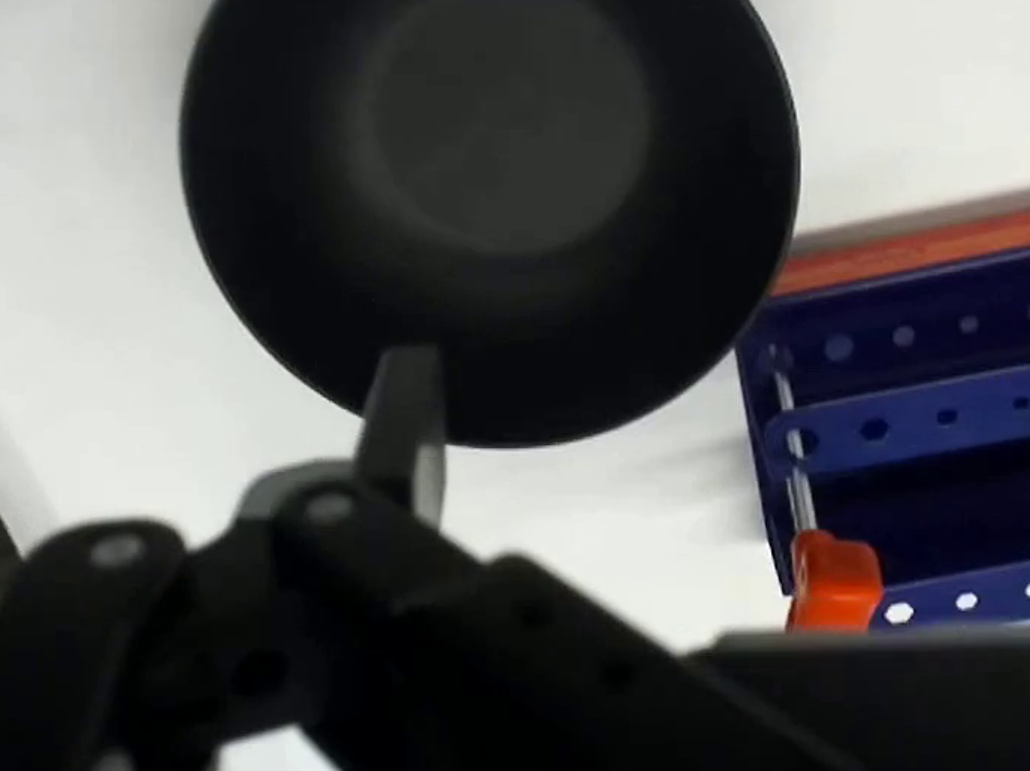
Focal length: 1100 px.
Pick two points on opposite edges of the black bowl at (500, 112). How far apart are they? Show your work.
Actual size ~ 18.0 cm
Edges: (192, 52), (788, 245)
Size in pixels = sqrt((788 - 192)**2 + (245 - 52)**2) = 626 px
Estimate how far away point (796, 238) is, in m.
0.40
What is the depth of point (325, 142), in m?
0.37
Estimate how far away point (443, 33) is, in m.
0.36
